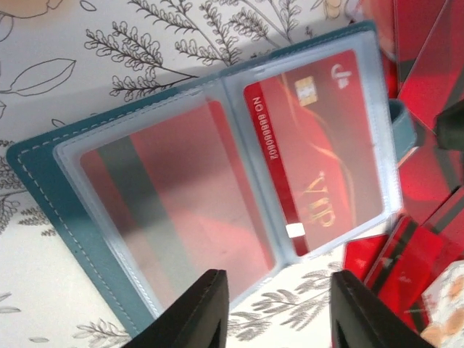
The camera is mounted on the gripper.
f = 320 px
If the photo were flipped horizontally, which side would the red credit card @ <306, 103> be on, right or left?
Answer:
left
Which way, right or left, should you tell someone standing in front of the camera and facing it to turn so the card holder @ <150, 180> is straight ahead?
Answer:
right
